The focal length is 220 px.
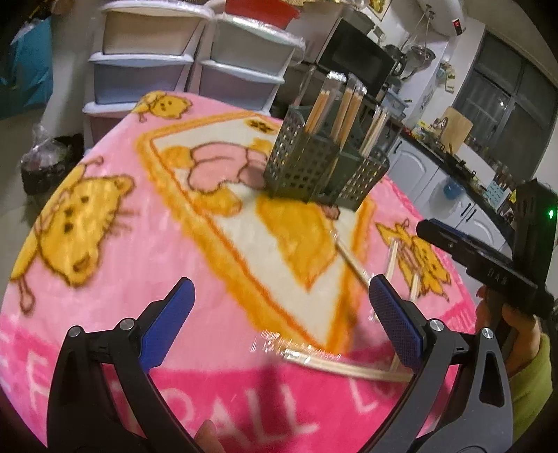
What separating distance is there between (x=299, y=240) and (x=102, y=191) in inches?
10.06

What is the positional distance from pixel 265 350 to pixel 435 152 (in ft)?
7.206

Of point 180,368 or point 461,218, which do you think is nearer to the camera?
point 180,368

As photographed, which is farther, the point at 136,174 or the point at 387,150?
the point at 387,150

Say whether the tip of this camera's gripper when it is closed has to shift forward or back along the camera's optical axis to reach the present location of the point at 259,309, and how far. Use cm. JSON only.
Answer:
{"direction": "forward", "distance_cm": 4.9}

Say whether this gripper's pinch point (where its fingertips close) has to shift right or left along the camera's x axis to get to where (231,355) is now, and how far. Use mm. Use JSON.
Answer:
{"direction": "left", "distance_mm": 36}

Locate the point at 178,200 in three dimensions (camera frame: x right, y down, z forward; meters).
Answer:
(-0.119, -0.026, 0.234)

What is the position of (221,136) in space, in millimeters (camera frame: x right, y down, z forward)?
(-115, -172, 398)

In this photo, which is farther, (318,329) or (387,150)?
(387,150)

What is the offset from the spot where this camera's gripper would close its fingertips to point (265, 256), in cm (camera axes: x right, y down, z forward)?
(-1.3, 0.1, 9.6)

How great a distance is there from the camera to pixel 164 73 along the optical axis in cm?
47.1

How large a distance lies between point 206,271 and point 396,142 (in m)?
1.821

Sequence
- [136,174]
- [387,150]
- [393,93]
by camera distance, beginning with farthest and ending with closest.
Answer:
[387,150], [393,93], [136,174]

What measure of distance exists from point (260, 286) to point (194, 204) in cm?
12.3

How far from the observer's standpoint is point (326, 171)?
298 millimetres

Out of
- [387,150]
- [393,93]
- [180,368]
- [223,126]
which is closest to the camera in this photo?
[180,368]

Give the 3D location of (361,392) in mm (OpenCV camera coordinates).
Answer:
(77, 159, 142)

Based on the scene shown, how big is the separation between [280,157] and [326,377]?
0.273 meters

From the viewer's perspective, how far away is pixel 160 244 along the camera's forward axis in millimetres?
185

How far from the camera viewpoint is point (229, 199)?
27.0 cm

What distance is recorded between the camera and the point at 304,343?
168mm

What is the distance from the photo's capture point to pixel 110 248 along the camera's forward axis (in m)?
0.155

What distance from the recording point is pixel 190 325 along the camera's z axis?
0.144m

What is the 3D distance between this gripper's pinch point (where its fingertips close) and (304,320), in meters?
0.084

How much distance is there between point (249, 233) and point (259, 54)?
0.659 m

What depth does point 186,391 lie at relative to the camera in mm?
105

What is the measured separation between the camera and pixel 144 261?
16.5cm
